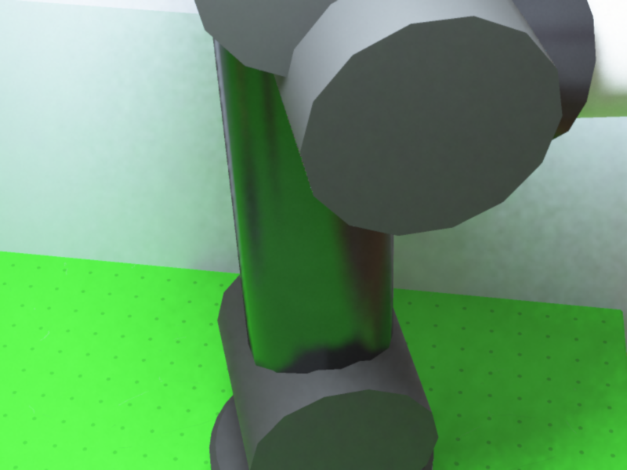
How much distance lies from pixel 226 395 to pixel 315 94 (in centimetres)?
38.5

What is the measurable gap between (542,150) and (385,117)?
69mm

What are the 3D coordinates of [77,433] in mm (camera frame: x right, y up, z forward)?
(-149, -125, 746)

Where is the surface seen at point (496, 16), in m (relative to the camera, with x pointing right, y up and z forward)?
(0.065, 0.078, 0.420)

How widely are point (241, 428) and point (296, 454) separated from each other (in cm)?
3.6

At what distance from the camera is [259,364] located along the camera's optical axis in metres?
0.621

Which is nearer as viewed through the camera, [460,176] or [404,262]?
[460,176]

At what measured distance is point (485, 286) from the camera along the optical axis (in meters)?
0.829

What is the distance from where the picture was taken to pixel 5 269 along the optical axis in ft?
2.803

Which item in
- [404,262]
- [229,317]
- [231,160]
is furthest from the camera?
[404,262]

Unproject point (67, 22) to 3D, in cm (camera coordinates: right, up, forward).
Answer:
(-15.0, 13.0, 72.5)

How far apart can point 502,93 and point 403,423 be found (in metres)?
0.233

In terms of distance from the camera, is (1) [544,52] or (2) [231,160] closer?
(1) [544,52]

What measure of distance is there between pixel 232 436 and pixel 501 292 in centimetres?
23.6

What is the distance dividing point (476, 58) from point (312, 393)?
227 millimetres

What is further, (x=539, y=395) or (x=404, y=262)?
(x=404, y=262)

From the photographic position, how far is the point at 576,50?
470mm

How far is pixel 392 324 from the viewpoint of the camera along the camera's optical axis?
630mm

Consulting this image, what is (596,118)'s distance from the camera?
72.3 cm

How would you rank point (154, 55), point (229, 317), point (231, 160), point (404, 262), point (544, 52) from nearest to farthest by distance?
point (544, 52)
point (231, 160)
point (229, 317)
point (154, 55)
point (404, 262)

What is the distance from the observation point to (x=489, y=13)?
0.418 m

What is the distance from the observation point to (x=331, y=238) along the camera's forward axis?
537mm

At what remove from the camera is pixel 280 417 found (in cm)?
59.1
